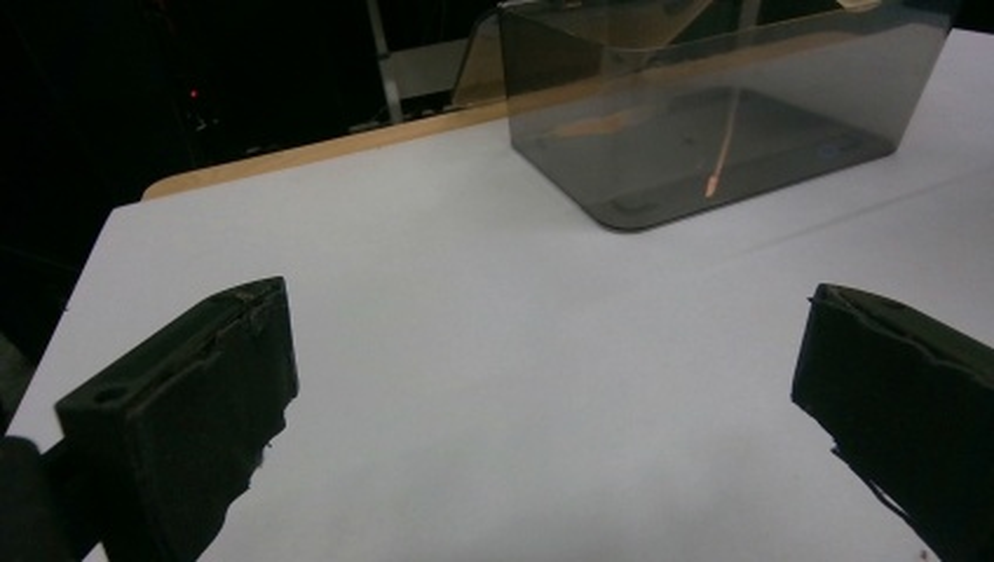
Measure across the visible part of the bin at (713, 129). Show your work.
Physical span ≈ 24.9 cm
Opposite edges: (509, 115), (910, 115)
Apparent span = 910 − 509 = 401 px
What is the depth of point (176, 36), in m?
1.269
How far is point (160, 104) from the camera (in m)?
1.109
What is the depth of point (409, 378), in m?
0.212
